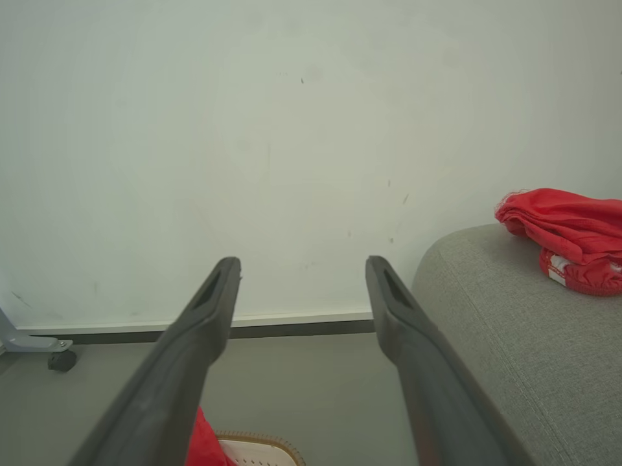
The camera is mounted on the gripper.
dist the spot at pixel (x=620, y=388) to the spot at pixel (x=503, y=75) (mm) = 534
viewer distance to the spot at pixel (x=541, y=379) (mm) = 262
distance camera to the garment @ (x=602, y=241) (mm) = 312
nearer to lens (the seat @ (x=579, y=362) / the spot at pixel (x=503, y=75)) = seat @ (x=579, y=362)
the spot at pixel (x=403, y=349) z-depth (mm) = 76
camera depth of the spot at pixel (x=56, y=186) (mm) = 721
the spot at pixel (x=198, y=88) distance from lens (mm) = 618
measured depth of the spot at pixel (x=157, y=280) (mm) = 799
